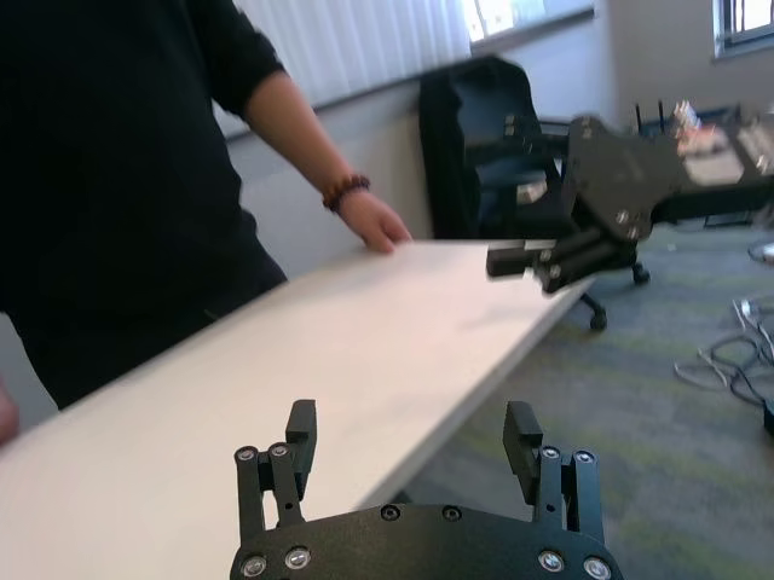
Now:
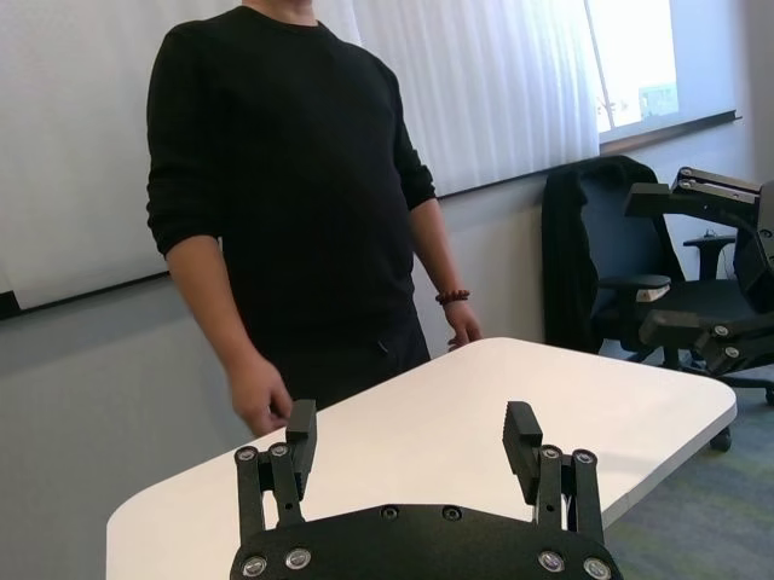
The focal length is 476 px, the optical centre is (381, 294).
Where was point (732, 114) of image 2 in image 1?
[591, 13]
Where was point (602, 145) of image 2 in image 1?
[473, 46]
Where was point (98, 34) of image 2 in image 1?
out of view
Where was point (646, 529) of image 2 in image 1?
[541, 412]
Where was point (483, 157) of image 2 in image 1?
[349, 63]
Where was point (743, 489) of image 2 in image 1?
[618, 361]
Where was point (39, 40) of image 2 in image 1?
out of view
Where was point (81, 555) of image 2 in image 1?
out of view
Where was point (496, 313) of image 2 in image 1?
hidden
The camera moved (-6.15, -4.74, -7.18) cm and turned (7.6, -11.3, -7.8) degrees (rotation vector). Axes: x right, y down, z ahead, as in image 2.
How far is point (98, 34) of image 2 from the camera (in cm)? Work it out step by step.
Match in image 1: out of view, so can't triangulate
Depth by eye: about 102.6 cm
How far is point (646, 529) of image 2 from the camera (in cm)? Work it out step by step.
Match in image 1: (541, 412)
Lens distortion: small
With the camera's turn undone = (541, 412) rotated by (-7.6, 11.3, 7.8) degrees = (640, 527)
Parallax in x = 640 - 646 = -6 px, too small to triangulate
Depth by eye: about 131.1 cm
